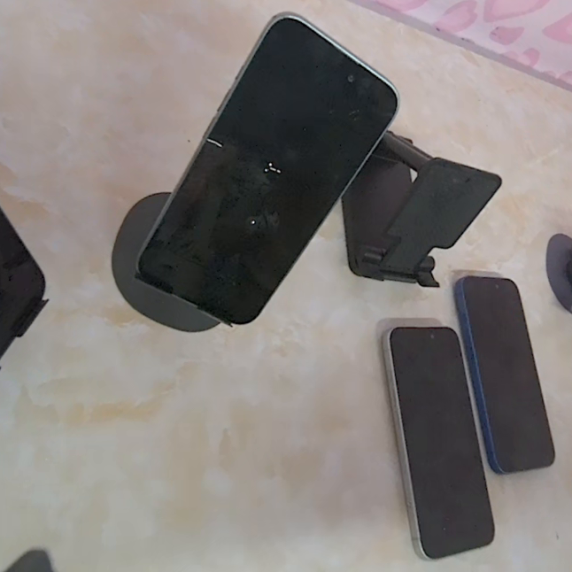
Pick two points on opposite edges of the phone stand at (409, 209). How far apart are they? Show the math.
True size ≈ 10.2 cm
Edge pixels: (367, 277), (441, 158)
Size in the image = √((441 - 367)² + (277 - 158)²) = 140 px
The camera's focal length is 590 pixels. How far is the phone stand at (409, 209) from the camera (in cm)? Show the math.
Depth = focal length × true size / size in the image = 590 × 10.2 / 140 = 43.0 cm
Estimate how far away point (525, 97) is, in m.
0.666
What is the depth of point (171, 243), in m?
0.298
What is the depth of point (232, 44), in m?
0.460
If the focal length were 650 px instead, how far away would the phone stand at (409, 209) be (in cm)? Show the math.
Depth = focal length × true size / size in the image = 650 × 10.2 / 140 = 47.4 cm
